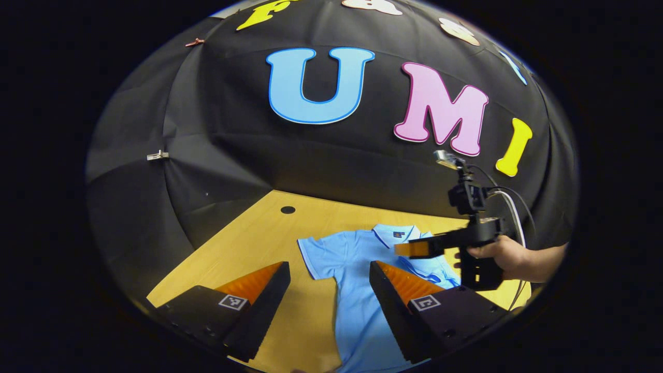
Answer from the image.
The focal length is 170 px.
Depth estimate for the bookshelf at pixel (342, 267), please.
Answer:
bookshelf not found
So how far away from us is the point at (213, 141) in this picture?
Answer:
50.5 cm
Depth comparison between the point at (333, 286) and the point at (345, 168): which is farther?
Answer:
the point at (345, 168)
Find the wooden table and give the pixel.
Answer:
(259, 233)
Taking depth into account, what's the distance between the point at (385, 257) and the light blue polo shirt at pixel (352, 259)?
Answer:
8.6 cm
